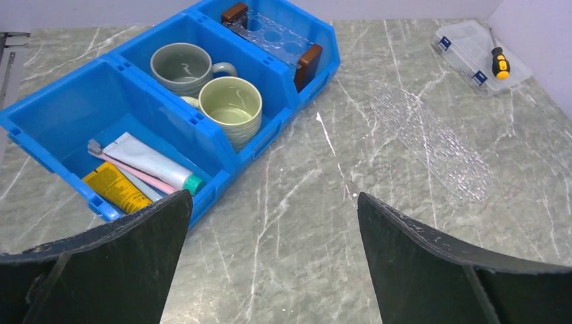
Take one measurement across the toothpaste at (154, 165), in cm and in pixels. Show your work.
Physical size ~ 3.4 cm
Edge pixels: (150, 174), (160, 154)
Size in pixels = sqrt((160 - 150)**2 + (174 - 154)**2) = 22 px
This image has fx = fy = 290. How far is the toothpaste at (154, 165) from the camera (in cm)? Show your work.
Depth = focal length * physical size / size in pixels = 290 * 3.4 / 22 = 44.8 cm
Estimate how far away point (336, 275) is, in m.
0.415
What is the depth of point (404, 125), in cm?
57.5
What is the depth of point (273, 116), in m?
0.510
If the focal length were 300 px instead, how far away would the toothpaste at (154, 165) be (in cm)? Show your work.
Depth = focal length * physical size / size in pixels = 300 * 3.4 / 22 = 46.4 cm
